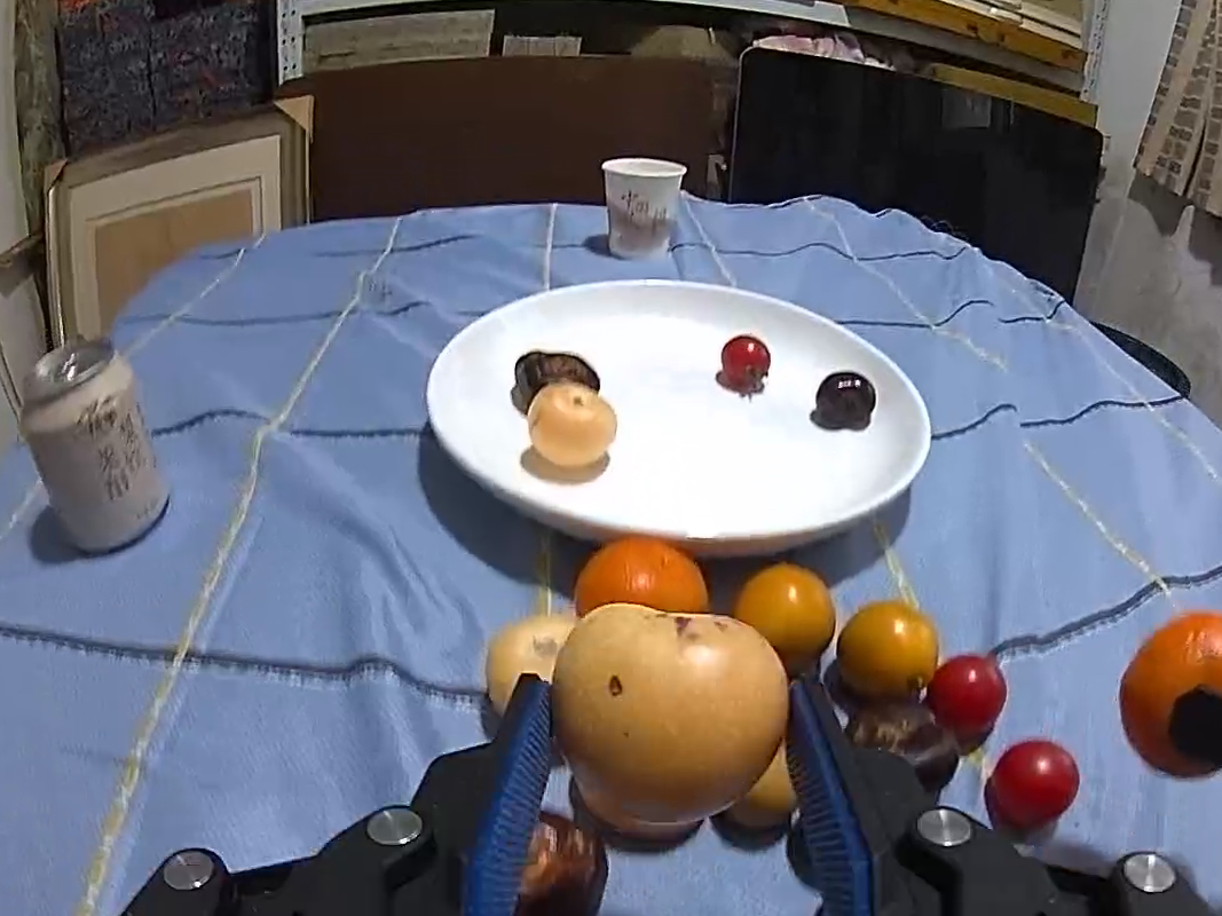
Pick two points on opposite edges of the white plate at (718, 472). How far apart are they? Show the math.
Physical size ≈ 24.8 cm
Edges: (427, 384), (928, 448)
Size in pixels = √((928 - 427)² + (448 - 384)²) = 505 px
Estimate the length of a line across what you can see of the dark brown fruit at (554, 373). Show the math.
Physical size ≈ 4.1 cm
Edges: (514, 385), (589, 364)
Size in pixels = √((589 - 514)² + (385 - 364)²) = 78 px
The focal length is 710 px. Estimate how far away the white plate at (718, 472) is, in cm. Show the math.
Depth = focal length · physical size / size in pixels = 710 · 24.8 / 505 = 34.9 cm
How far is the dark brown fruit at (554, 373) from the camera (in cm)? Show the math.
Depth = focal length · physical size / size in pixels = 710 · 4.1 / 78 = 37.3 cm
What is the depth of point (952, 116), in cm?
128.7
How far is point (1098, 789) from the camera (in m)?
0.22
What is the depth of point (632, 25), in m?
1.23
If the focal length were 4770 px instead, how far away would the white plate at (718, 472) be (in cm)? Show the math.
Depth = focal length · physical size / size in pixels = 4770 · 24.8 / 505 = 234.2 cm
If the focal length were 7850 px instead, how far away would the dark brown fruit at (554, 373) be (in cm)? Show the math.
Depth = focal length · physical size / size in pixels = 7850 · 4.1 / 78 = 412.6 cm
